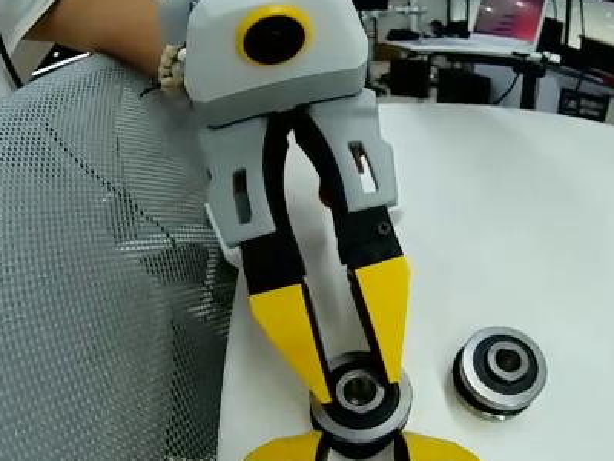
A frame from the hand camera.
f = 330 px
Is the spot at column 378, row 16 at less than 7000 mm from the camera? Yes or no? yes
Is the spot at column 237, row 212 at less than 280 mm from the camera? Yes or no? yes
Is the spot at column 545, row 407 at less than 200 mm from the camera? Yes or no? yes
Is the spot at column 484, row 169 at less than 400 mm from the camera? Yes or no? yes
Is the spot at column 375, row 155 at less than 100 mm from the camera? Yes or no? no
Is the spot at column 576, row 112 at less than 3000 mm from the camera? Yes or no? yes
